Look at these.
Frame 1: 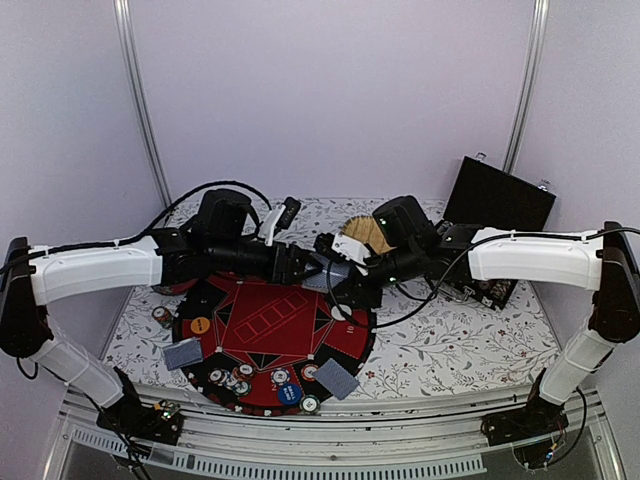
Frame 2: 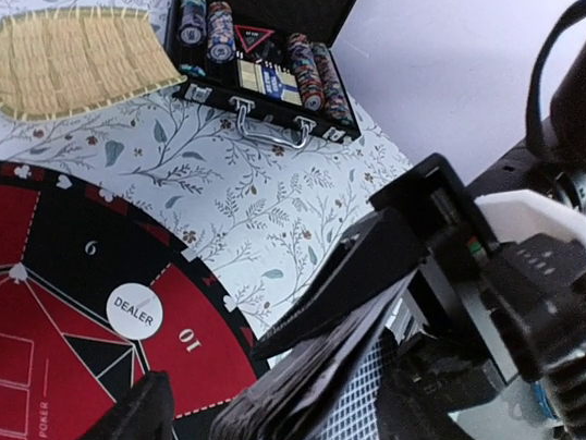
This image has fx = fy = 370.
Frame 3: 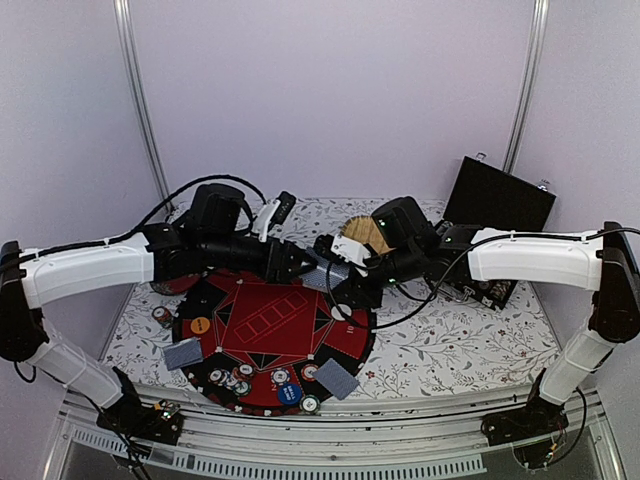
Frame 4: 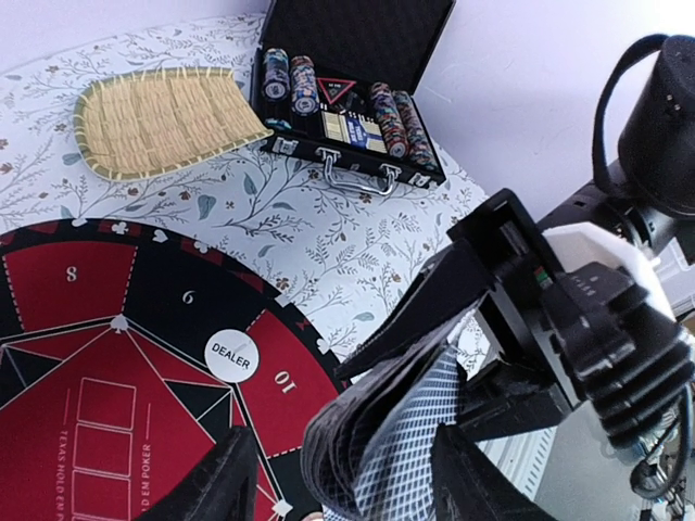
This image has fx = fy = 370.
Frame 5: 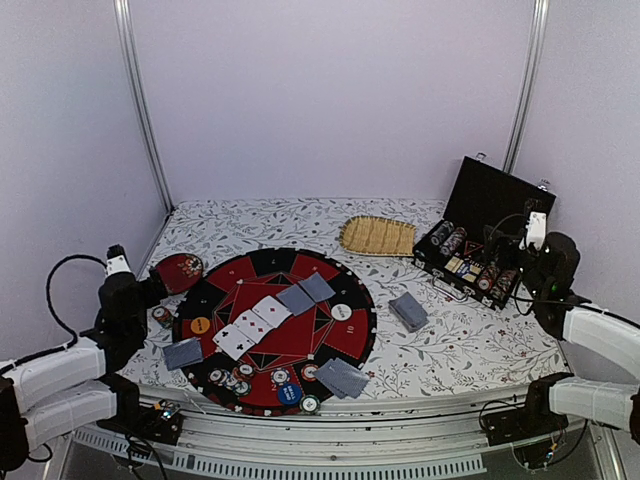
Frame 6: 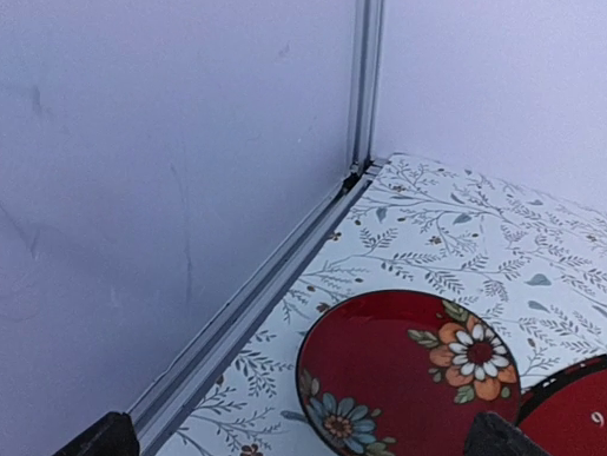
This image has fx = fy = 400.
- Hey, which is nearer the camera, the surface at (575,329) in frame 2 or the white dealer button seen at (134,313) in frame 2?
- The surface at (575,329) in frame 2.
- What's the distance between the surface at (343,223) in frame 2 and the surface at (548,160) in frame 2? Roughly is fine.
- 14 inches.
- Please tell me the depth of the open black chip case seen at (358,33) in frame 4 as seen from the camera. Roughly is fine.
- 21 inches.
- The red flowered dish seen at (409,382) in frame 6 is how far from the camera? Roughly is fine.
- 10 inches.
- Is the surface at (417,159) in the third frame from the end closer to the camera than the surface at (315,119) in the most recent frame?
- No.
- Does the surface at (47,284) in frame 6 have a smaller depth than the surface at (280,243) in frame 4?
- Yes.
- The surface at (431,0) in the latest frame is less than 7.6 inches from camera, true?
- No.
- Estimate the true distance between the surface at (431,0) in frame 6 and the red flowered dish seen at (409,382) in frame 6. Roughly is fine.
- 18 inches.
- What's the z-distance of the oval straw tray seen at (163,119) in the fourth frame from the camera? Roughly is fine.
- 15 inches.
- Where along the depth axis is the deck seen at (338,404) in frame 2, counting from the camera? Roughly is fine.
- 4 inches.
